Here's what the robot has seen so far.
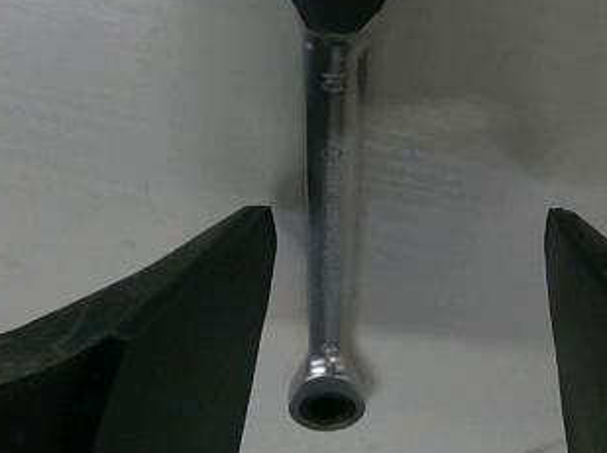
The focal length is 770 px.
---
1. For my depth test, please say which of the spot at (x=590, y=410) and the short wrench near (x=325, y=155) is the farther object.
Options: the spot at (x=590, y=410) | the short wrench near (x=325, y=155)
the short wrench near (x=325, y=155)
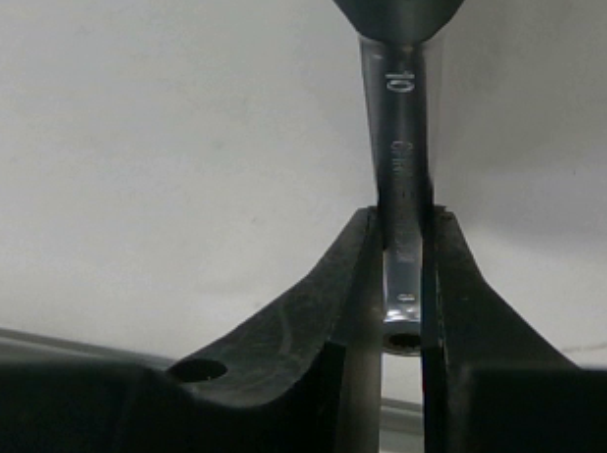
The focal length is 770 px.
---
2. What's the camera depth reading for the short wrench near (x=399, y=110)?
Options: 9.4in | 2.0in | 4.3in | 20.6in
4.3in
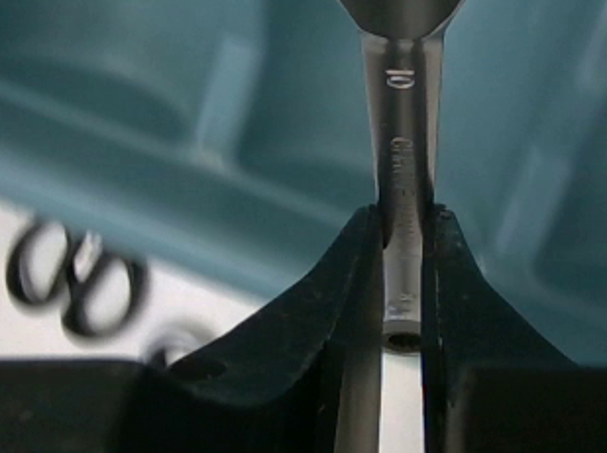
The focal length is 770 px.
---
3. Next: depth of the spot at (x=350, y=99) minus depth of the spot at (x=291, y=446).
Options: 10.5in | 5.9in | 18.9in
10.5in
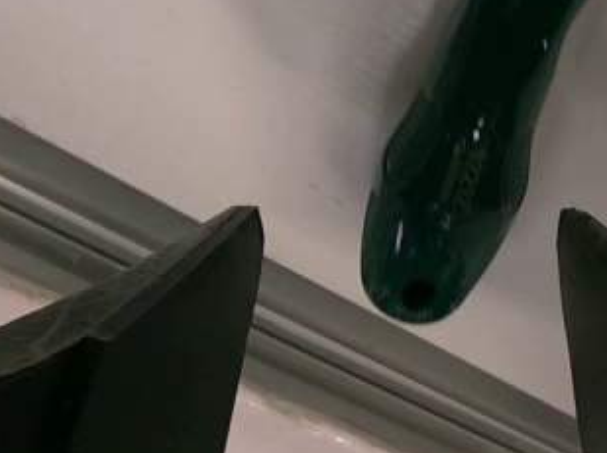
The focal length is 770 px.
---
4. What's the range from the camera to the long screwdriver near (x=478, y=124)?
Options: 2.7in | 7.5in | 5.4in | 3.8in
5.4in
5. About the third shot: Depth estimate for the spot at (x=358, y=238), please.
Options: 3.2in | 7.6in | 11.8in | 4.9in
4.9in
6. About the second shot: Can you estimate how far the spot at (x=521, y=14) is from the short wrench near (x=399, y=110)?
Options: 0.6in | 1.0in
1.0in
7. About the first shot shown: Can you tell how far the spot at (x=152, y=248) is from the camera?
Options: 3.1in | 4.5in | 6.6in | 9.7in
6.6in
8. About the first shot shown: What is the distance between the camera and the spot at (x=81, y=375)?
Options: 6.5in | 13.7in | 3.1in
3.1in
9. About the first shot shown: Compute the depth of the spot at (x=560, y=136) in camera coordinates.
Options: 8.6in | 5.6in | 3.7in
5.6in
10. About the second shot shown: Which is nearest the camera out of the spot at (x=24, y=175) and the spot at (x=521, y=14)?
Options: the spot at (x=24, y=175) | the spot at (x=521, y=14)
the spot at (x=521, y=14)
